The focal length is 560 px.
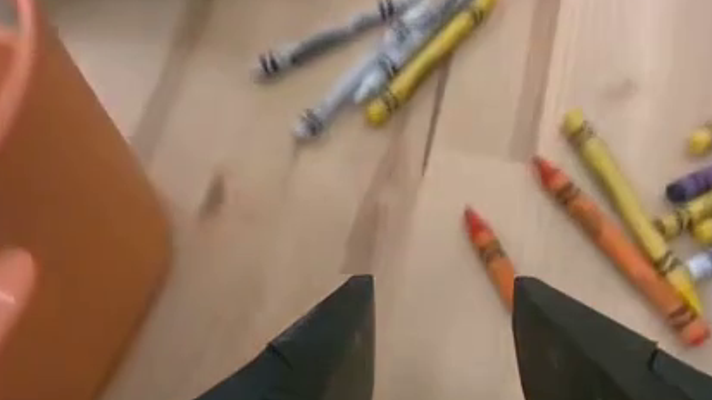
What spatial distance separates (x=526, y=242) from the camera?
8.46 inches

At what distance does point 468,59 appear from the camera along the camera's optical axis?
0.25 metres

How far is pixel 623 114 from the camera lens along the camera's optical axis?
231 mm

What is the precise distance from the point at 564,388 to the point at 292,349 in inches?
1.56

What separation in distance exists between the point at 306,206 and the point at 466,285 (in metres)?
0.07

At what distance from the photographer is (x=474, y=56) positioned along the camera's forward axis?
0.822ft

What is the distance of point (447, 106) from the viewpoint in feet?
0.80

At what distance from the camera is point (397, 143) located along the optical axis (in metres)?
0.24

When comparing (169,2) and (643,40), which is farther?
(169,2)

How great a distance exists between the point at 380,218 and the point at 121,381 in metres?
0.12

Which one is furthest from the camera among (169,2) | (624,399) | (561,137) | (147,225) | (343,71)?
(169,2)

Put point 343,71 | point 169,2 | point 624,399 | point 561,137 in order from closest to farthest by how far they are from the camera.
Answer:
1. point 624,399
2. point 561,137
3. point 343,71
4. point 169,2

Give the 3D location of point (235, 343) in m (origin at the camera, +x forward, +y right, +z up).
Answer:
(0.213, -0.045, -0.054)

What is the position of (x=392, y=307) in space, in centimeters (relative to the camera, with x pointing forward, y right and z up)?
(21.2, 1.4, -4.1)

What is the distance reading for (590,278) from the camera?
0.21 m

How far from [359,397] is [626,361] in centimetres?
3.9

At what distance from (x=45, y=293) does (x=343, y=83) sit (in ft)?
0.47

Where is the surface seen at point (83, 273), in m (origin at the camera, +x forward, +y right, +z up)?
(0.165, -0.078, -0.021)

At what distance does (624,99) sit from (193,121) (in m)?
0.19

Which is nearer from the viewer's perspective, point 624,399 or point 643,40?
point 624,399

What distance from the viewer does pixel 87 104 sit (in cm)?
15.4

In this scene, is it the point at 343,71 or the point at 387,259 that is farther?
the point at 343,71

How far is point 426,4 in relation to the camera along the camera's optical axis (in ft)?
0.85
